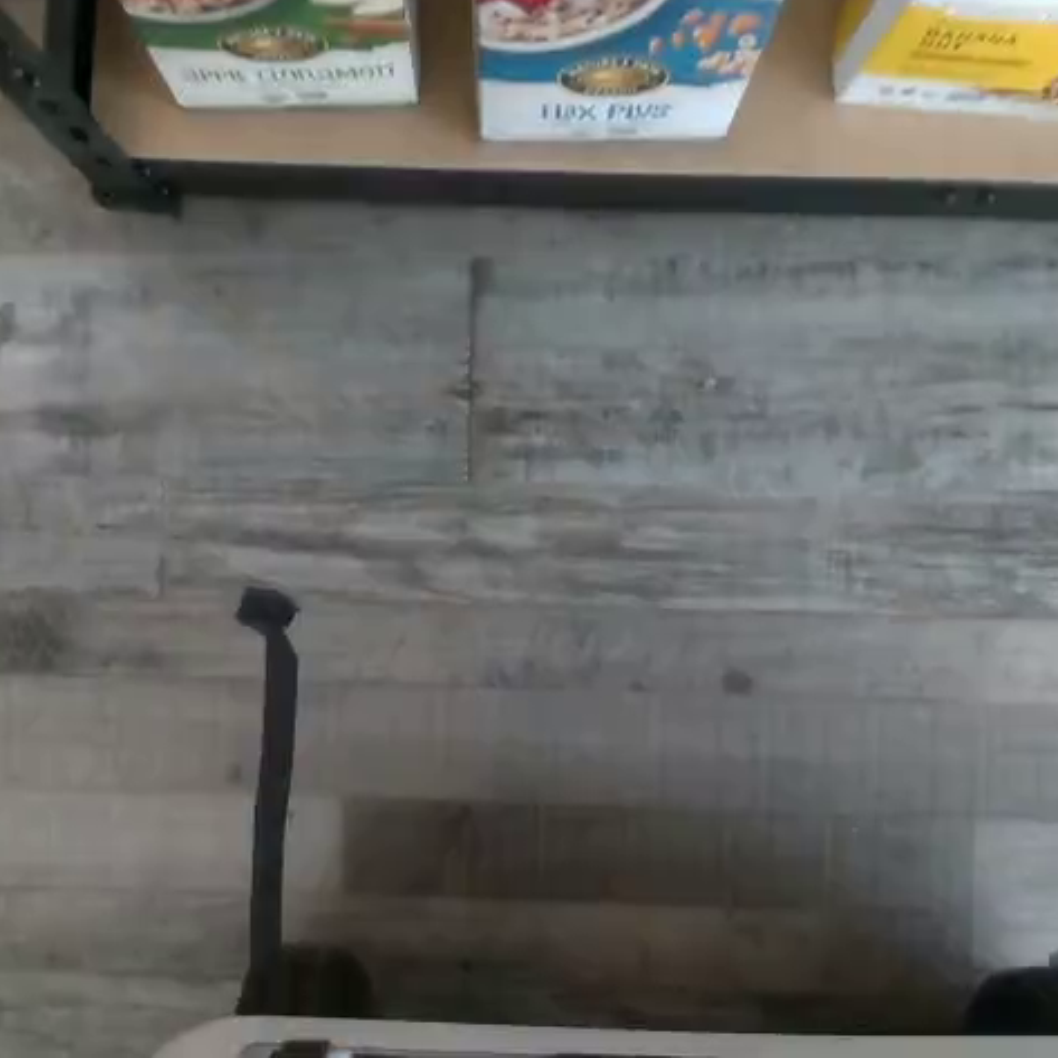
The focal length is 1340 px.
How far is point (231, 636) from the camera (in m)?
0.783
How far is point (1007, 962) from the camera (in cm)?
75.4
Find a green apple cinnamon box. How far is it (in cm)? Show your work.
Pixel: (233, 45)
Edges: (146, 45), (412, 45)
Span in pixels = 412 - 146 = 266 px
True span ~ 12.3 cm
Distance from the camera = focal length * true span / span in pixels = 1340 * 12.3 / 266 = 62.0 cm
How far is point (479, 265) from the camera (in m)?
0.780
